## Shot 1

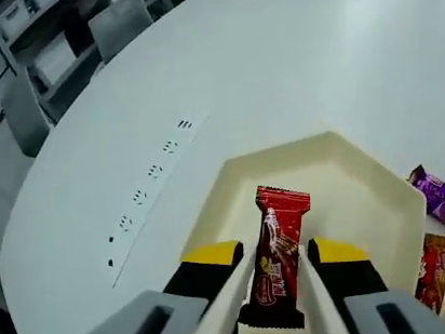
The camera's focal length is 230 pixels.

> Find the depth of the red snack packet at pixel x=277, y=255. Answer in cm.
~12 cm
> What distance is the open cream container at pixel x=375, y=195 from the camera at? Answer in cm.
~18 cm
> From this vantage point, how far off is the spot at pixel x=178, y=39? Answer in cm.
~56 cm
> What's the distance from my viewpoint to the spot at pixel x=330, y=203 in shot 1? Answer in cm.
~20 cm
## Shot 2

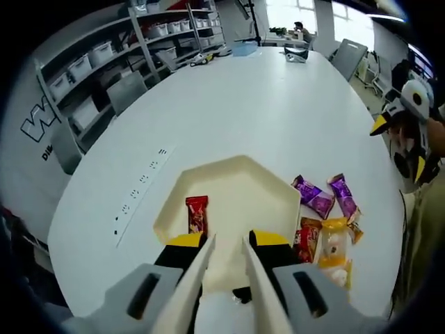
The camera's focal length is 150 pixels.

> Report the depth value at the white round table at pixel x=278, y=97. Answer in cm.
~40 cm
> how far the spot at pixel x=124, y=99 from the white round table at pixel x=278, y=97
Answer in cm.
~165 cm
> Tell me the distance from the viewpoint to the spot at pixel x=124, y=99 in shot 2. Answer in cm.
~124 cm
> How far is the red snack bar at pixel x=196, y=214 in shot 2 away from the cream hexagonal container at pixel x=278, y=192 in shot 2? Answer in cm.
~13 cm
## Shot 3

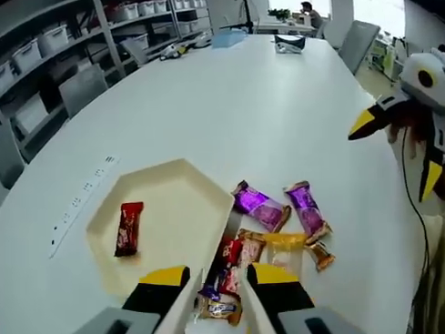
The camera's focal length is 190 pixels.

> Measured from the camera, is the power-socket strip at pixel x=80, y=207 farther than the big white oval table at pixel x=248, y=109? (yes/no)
No
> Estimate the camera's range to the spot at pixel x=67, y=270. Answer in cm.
~21 cm
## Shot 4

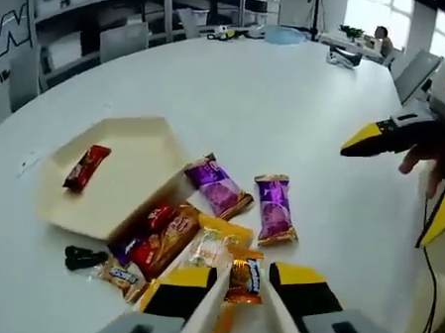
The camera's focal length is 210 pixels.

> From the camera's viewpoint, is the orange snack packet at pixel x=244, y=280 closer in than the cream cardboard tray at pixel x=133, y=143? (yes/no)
Yes
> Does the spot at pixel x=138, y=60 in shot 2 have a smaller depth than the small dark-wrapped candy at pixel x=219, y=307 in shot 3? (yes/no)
No
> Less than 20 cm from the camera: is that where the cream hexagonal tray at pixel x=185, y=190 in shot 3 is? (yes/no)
No
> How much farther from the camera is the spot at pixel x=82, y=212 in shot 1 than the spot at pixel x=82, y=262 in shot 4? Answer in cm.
18 cm
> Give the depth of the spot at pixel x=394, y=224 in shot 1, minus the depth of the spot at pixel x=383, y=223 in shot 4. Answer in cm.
-3 cm
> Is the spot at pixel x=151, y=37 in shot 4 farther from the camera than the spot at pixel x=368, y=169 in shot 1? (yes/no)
Yes
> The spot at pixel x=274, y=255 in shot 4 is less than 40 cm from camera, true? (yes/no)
Yes
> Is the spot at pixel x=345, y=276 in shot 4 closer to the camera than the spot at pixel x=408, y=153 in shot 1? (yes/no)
Yes
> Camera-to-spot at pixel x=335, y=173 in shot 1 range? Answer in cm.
~20 cm
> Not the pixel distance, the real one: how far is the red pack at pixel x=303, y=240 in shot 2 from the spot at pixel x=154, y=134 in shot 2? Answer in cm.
~46 cm
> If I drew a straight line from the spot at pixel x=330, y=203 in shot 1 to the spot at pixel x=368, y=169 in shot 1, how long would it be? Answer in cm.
~5 cm
